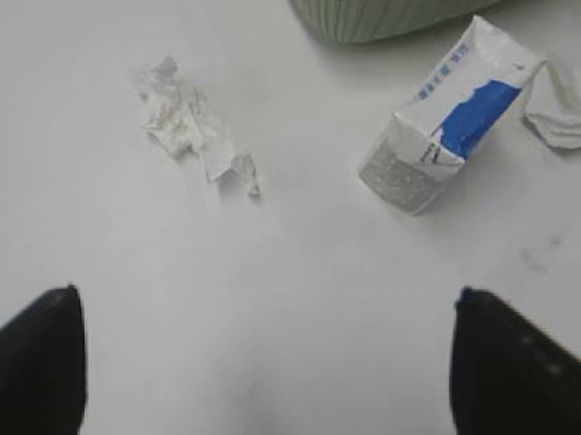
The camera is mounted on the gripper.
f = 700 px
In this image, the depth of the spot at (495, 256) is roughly 0.404 m.
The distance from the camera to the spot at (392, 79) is 0.423 m.
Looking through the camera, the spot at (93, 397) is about 0.377 m away.
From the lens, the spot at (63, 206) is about 0.398 m away.
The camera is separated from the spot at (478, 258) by 0.403 m.
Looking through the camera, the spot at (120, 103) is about 0.413 m away.
